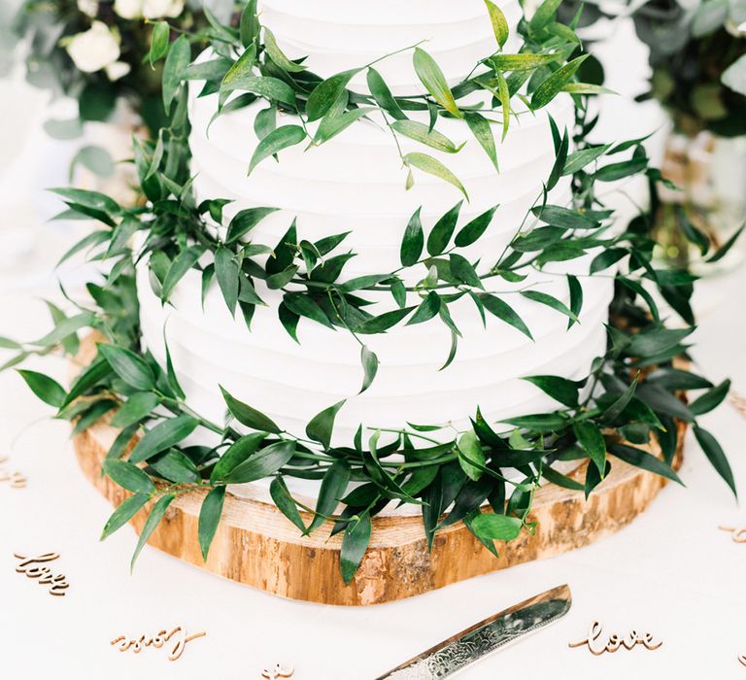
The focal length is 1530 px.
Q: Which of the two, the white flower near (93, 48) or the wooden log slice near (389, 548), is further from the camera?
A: the white flower
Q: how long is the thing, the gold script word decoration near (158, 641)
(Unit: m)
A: around 0.055 metres
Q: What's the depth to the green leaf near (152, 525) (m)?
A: around 0.877 metres
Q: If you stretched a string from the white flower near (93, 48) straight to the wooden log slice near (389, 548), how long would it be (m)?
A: around 0.506 metres
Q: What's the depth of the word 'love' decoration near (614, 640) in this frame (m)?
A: around 0.878 metres
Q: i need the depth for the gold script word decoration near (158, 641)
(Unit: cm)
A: around 86.9 centimetres
